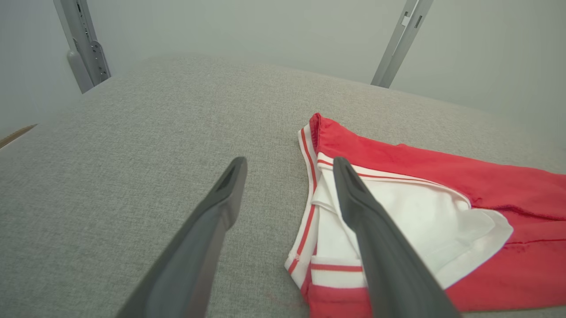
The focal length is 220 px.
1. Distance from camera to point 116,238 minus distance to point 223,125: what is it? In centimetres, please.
-10.2 cm.
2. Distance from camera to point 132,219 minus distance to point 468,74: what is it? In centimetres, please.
-57.1 cm.
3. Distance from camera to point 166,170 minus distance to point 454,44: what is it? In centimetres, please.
-48.1 cm.
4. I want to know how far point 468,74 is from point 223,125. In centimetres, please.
90.5 cm.
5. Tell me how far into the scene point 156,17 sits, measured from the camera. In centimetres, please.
66.5 cm.
